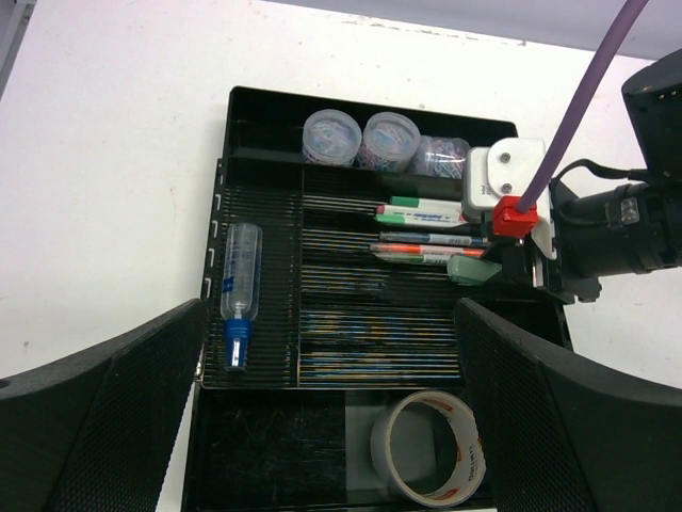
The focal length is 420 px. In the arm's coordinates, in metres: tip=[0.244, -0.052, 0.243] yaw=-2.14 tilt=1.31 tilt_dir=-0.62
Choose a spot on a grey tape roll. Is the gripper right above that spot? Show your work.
Grey tape roll: pixel (432, 449)
Spot straight below the gripper: (285, 408)
Offset right in the image ≈ 0.129 m
Offset up in the image ≈ -0.031 m
Image right, in the arm's axes = (cos(yaw), sin(yaw)) = (cos(-2.14), sin(-2.14)) = (-0.539, -0.842)
Image up, in the arm's axes = (-sin(yaw), cos(yaw)) = (0.842, -0.539)
Move = offset right × image right + offset up × image up = 0.129 × (-0.539, -0.842) + (-0.031) × (0.842, -0.539) = (-0.096, -0.092) m
Target = tip + move = (0.244, -0.052) + (-0.096, -0.092) = (0.148, -0.144) m
Distance to move = √((-0.096)² + (-0.092)²) = 0.133 m
Lined up (within 0.02 m)? 0.133 ≥ 0.02, so no
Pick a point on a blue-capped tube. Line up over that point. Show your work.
Blue-capped tube: pixel (240, 289)
Spot straight below the gripper: (285, 408)
Offset right in the image ≈ -0.047 m
Offset up in the image ≈ 0.094 m
Image right, in the arm's axes = (cos(yaw), sin(yaw)) = (cos(-2.14), sin(-2.14)) = (-0.539, -0.842)
Image up, in the arm's axes = (-sin(yaw), cos(yaw)) = (0.842, -0.539)
Move = offset right × image right + offset up × image up = -0.047 × (-0.539, -0.842) + 0.094 × (0.842, -0.539) = (0.104, -0.011) m
Target = tip + move = (0.244, -0.052) + (0.104, -0.011) = (0.348, -0.063) m
Distance to move = √(0.104² + (-0.011)²) = 0.105 m
Lined up before moving (within 0.02 m)? 0.105 ≥ 0.02, so no
